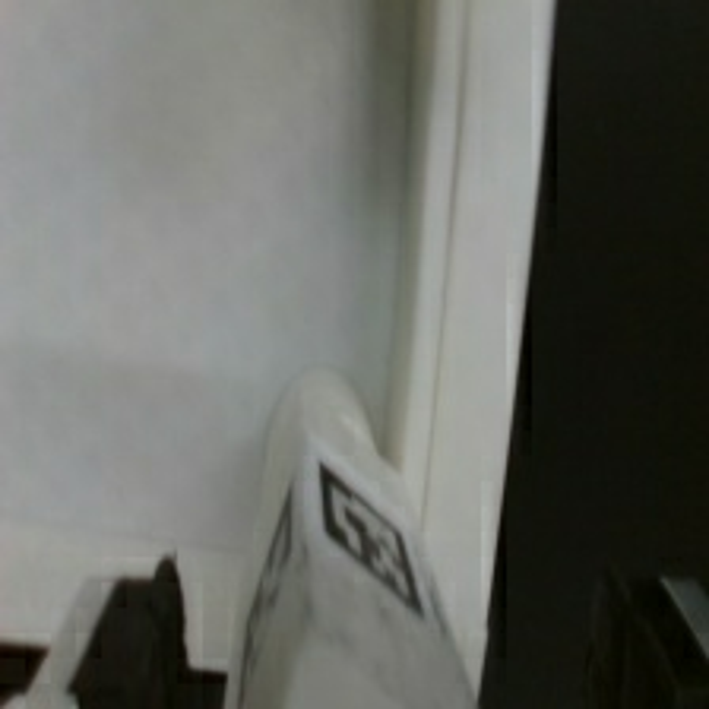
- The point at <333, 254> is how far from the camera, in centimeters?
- 14.6 cm.
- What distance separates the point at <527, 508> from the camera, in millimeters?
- 165 mm.
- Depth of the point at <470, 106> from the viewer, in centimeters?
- 12.0 cm.
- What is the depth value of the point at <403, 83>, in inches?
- 5.6 in.
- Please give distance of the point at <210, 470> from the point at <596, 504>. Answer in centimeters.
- 12.6 cm.
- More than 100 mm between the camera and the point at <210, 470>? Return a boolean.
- True
